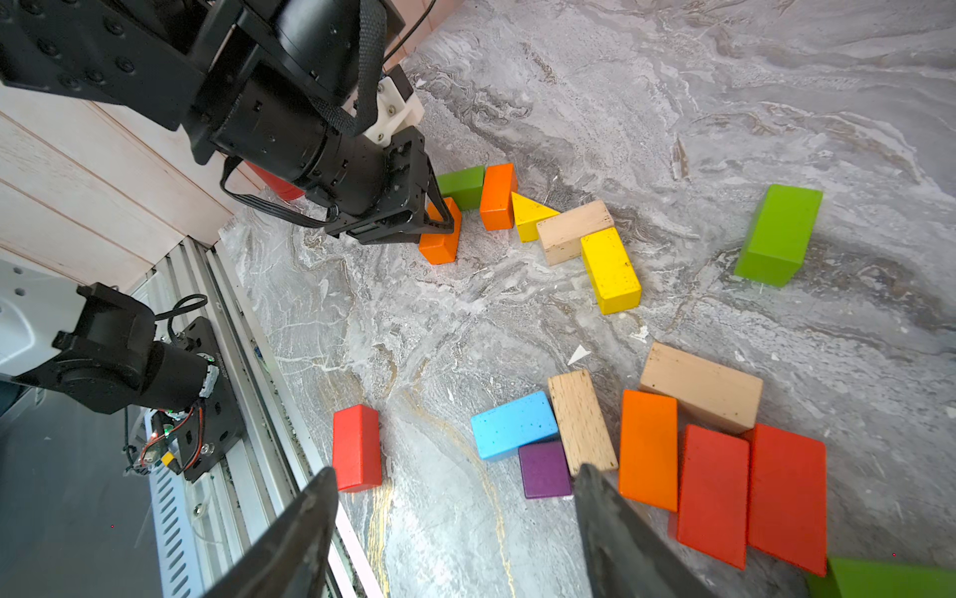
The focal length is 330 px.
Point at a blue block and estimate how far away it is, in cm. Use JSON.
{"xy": [516, 424], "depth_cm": 23.5}
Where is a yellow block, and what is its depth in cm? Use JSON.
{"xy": [615, 283], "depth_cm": 25.6}
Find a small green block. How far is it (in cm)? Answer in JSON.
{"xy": [854, 578], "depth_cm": 15.5}
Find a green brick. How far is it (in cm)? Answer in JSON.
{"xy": [781, 227], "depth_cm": 23.1}
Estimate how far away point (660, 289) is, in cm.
27.0
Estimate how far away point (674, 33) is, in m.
0.397
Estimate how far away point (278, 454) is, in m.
0.331
